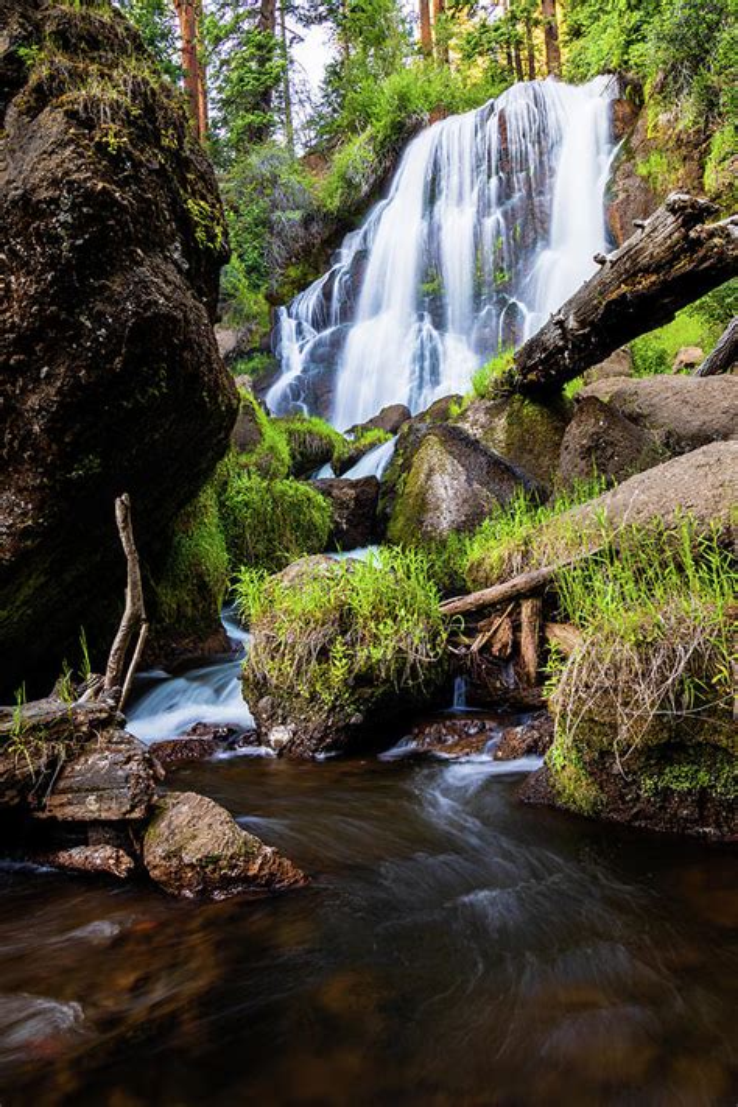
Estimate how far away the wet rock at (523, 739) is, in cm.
368.8
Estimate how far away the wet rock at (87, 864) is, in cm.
242.2
